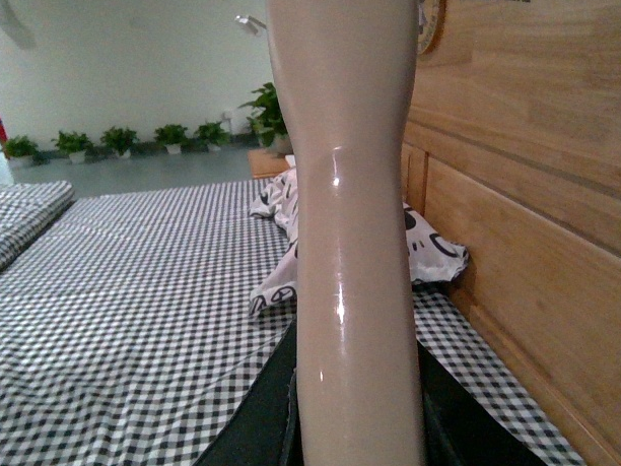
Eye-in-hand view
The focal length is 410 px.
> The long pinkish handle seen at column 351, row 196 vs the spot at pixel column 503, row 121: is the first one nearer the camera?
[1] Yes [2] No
[1] Yes
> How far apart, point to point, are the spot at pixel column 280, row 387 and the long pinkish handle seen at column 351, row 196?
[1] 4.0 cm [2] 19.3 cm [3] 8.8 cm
[1] 4.0 cm
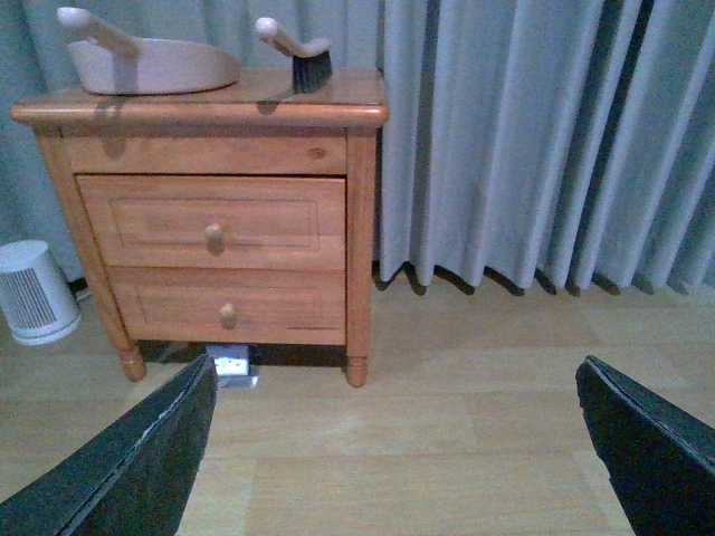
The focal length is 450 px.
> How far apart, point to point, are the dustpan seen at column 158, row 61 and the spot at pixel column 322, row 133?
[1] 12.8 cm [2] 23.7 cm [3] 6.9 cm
[2] 23.7 cm
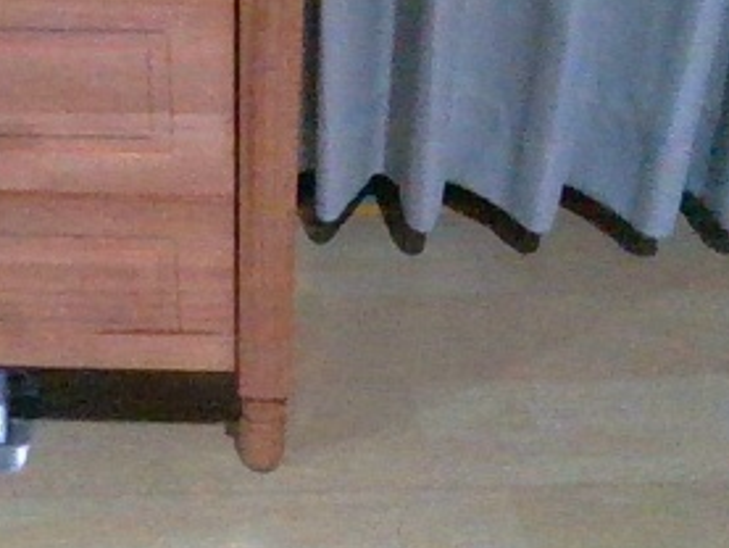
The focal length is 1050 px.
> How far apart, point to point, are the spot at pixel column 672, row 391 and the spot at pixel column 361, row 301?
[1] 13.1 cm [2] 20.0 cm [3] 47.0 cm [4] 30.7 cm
[4] 30.7 cm
